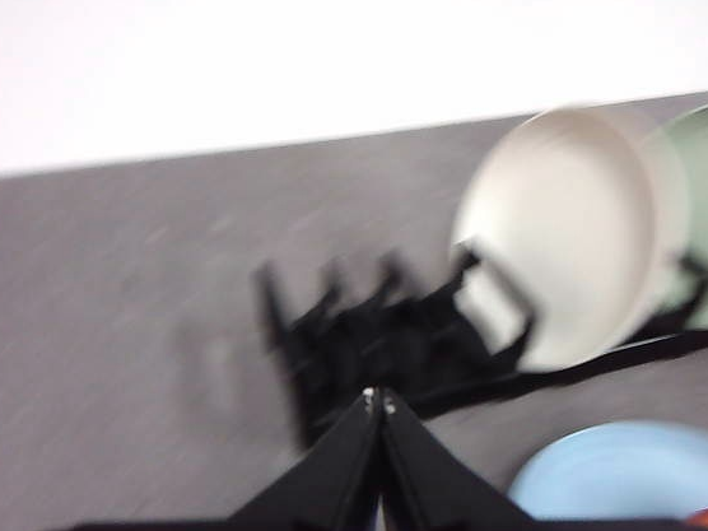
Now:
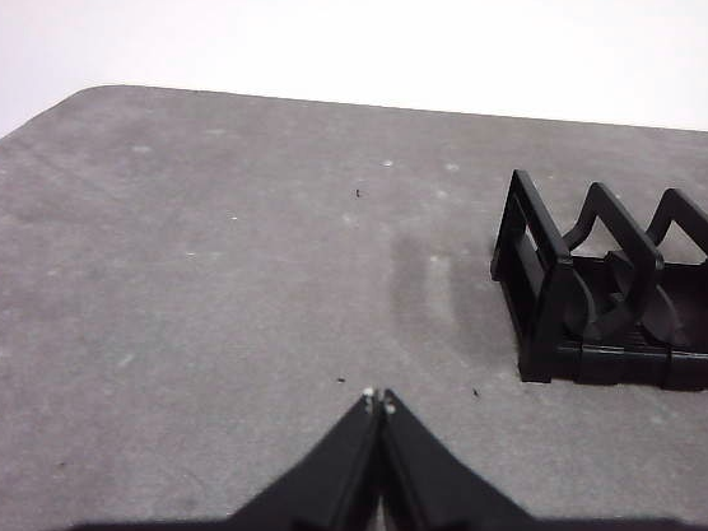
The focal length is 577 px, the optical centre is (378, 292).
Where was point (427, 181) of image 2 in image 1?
[199, 247]
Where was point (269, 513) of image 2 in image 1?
on the gripper
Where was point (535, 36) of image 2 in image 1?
[274, 70]
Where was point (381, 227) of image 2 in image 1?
[160, 317]
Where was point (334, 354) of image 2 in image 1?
[131, 481]
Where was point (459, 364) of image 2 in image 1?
[245, 453]
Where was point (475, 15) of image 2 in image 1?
[212, 60]
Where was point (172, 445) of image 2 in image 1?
out of view
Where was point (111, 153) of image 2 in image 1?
out of view
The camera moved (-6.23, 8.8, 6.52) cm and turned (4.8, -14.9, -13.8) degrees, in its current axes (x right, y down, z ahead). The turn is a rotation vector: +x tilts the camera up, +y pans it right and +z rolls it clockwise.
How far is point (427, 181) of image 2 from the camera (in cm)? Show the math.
Match in image 1: (199, 247)
Lens distortion: small
Without the rotation = (199, 247) rotated by (-4.8, 14.9, 13.8) degrees = (363, 274)
Shift in y = 274 - 181 = 93 px
Pixels from centre = 274 - 292 = -18 px
Depth = (focal length * move down - pixels from centre * move ahead) / shift = (577 * 8.8 - (-18) * 6.52) / 93 = (5077.6 - (-117.36)) / 93 = 5194.96 / 93 = 55.9 cm
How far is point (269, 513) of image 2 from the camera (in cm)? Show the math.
Match in image 1: it moves with the camera, so can't triangulate
Depth ~ 8.0 cm
